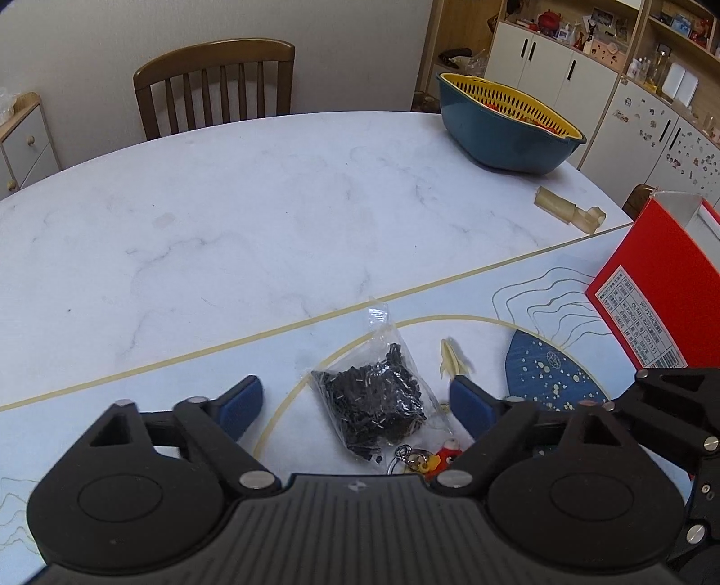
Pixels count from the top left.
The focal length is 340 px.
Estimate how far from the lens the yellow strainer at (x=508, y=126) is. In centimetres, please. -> 28.3 cm
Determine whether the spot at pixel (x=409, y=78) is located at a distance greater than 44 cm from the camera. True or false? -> true
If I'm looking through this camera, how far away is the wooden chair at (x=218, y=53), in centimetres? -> 68.1 cm
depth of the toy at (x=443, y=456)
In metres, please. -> 0.147 m
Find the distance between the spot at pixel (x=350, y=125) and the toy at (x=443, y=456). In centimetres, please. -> 37.6 cm
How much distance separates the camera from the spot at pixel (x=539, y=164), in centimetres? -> 33.6 cm
